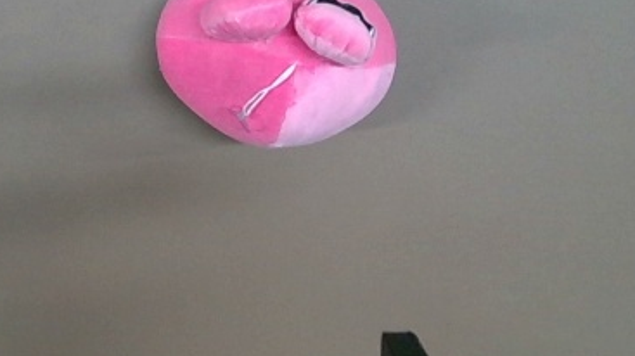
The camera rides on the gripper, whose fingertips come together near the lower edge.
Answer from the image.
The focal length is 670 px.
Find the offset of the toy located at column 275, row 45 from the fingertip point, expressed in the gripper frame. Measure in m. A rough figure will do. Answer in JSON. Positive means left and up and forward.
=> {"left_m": -0.05, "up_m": 0.06, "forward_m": 0.30}
